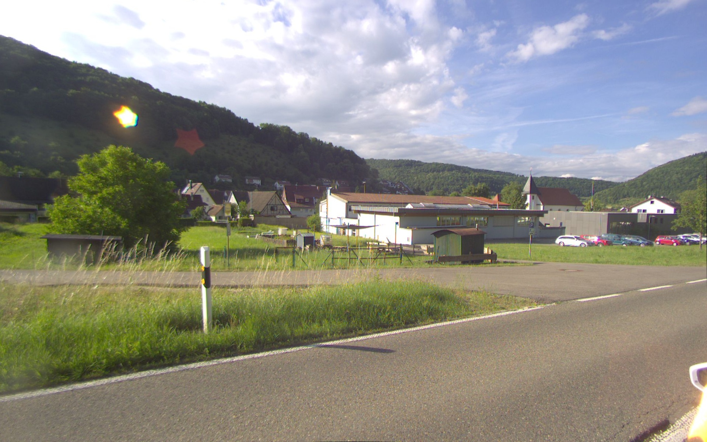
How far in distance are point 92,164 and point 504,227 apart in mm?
57668

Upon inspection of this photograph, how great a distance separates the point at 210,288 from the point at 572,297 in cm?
1004

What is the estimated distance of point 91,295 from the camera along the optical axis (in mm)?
10050

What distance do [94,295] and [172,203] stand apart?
85.8 feet

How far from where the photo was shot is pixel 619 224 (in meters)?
75.1

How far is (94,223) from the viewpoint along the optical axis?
26577mm

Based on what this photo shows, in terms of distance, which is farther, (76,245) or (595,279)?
(76,245)

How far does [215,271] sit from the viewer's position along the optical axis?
15.2m

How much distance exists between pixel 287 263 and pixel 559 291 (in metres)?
13.3

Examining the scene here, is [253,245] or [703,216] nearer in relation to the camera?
[253,245]

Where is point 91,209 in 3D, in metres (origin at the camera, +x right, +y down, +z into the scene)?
(-19.27, -0.98, 26.40)

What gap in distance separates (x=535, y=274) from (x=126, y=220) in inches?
1113

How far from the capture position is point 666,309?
656 cm

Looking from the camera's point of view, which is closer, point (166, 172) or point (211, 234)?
point (166, 172)

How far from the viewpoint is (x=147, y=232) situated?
30449mm

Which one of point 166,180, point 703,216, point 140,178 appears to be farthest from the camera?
point 703,216

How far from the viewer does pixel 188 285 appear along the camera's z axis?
40.6ft

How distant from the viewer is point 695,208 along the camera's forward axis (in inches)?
1422

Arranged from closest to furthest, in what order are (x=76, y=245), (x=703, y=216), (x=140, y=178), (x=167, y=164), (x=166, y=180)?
(x=76, y=245)
(x=140, y=178)
(x=166, y=180)
(x=167, y=164)
(x=703, y=216)

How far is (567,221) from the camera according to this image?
7877 cm

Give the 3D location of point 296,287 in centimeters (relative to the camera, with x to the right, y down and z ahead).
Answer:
(-184, 188, 1118)

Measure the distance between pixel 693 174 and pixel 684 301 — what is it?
134ft

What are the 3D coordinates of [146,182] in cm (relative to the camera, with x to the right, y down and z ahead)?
(-1723, -325, 2975)
